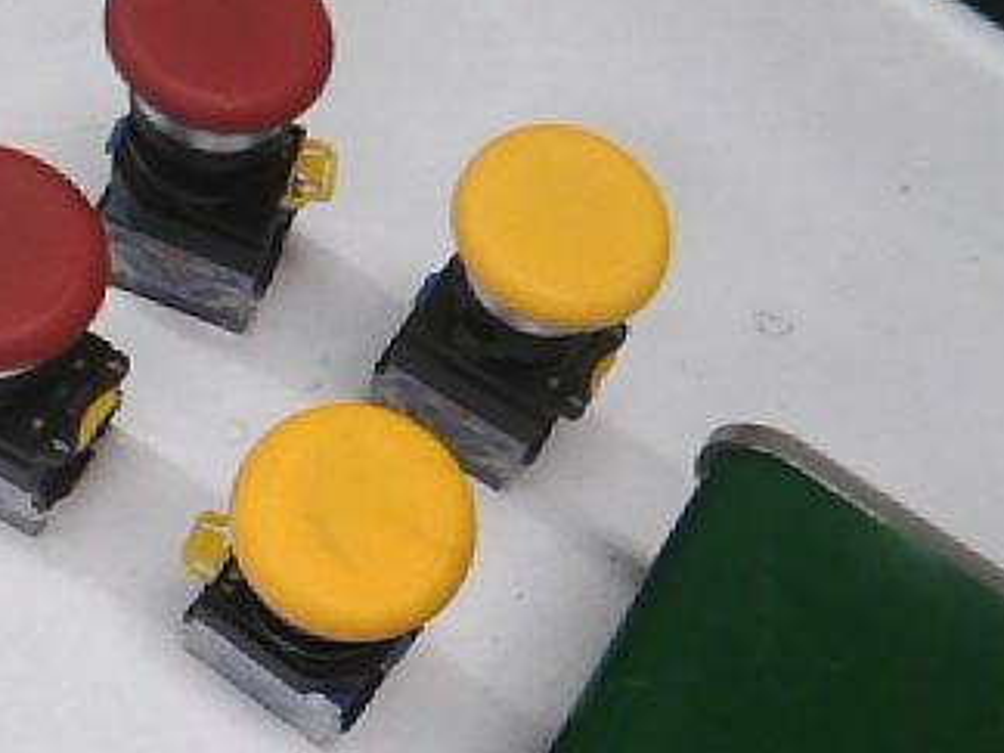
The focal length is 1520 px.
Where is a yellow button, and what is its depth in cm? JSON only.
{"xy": [354, 503], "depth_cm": 23.0}
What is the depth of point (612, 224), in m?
0.26
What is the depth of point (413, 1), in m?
0.36
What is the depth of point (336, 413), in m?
0.23
